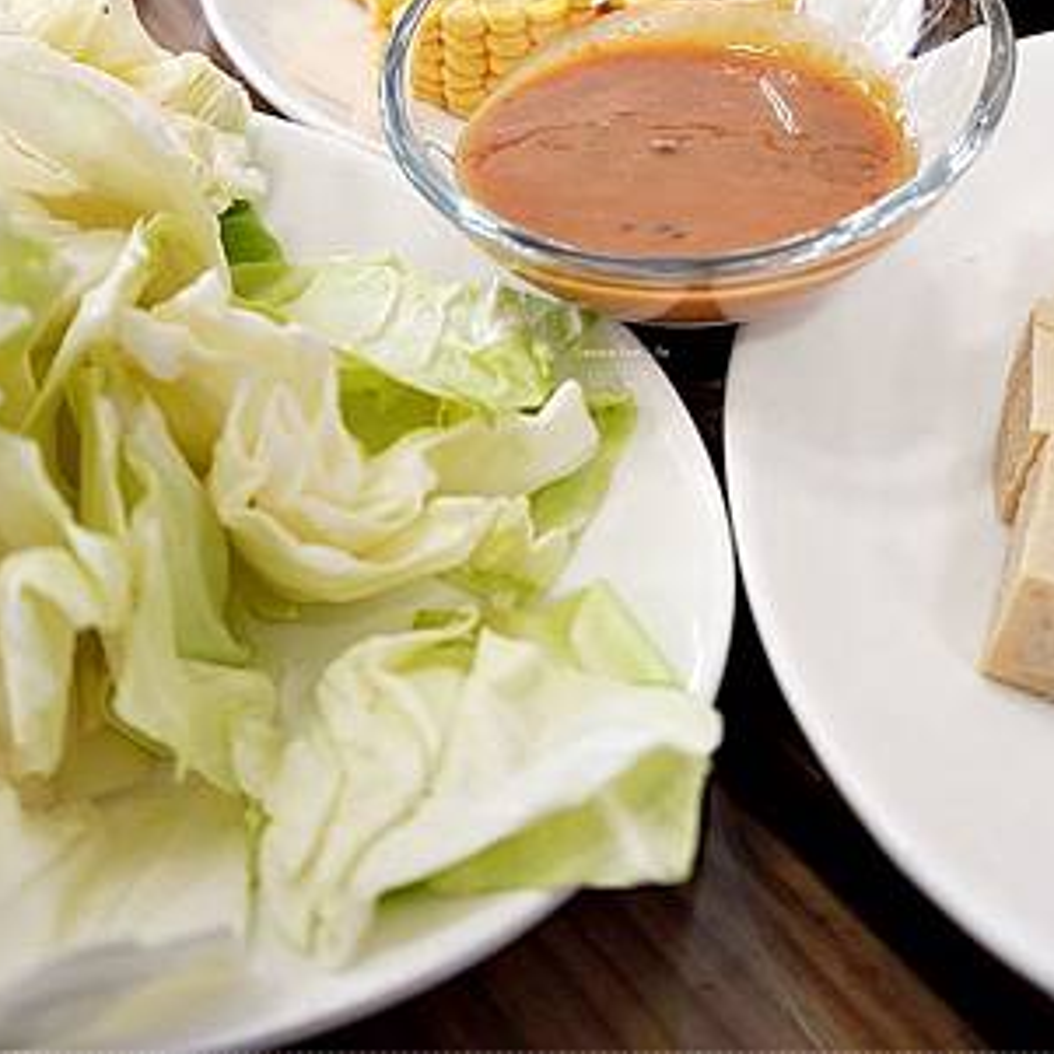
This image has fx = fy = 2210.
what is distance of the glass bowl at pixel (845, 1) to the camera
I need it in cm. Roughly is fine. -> Approx. 48 centimetres.
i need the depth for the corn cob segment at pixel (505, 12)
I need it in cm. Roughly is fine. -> Approx. 47 centimetres.
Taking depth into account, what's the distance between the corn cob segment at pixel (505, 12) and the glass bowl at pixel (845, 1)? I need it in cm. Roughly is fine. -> Approx. 8 centimetres.
